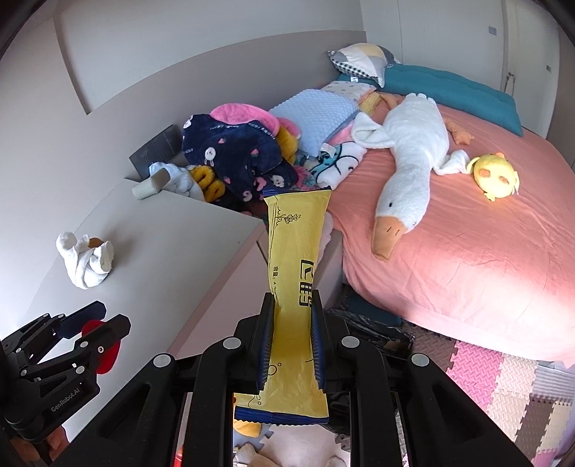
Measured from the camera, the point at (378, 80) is 118.2 centimeters away.
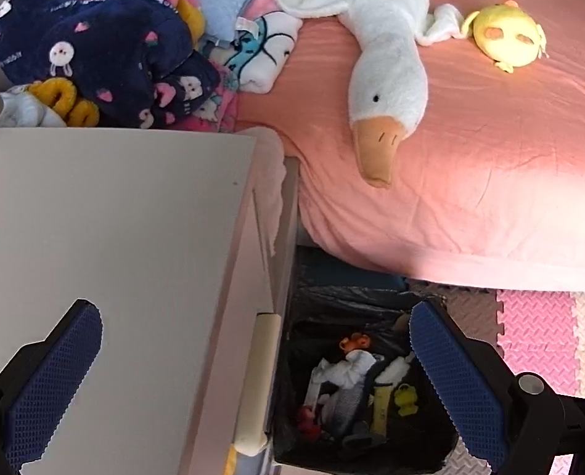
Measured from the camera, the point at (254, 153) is 23.8 centimeters away.
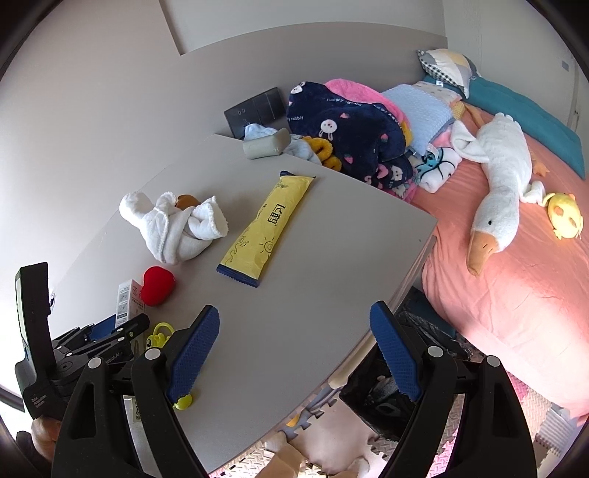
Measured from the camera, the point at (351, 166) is 42.9 centimeters away.
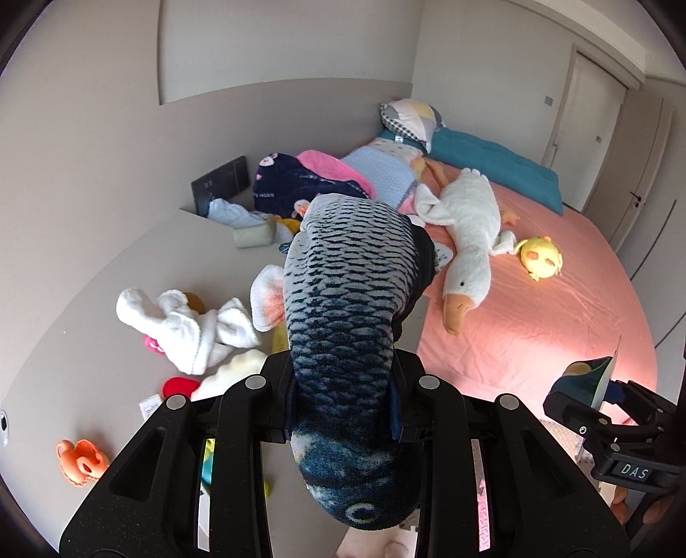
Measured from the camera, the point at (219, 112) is 44.0 centimeters away.
